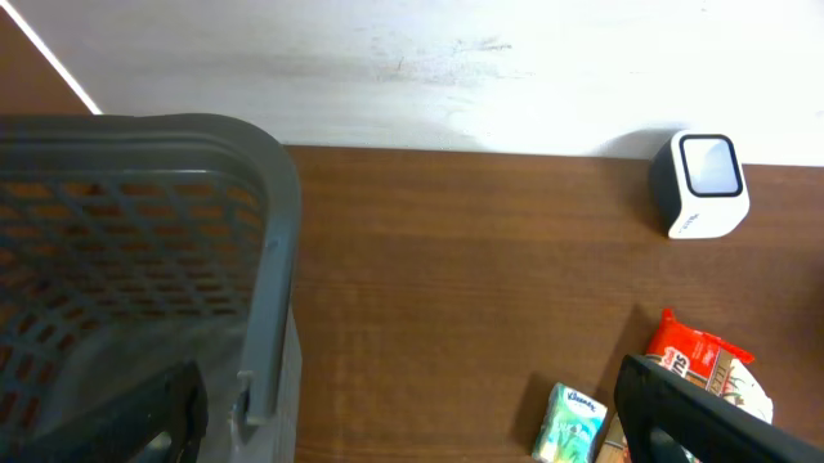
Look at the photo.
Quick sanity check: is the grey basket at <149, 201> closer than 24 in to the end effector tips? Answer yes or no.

Yes

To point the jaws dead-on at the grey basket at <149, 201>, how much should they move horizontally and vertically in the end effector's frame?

Left: 7.0 in, then down: 1.2 in

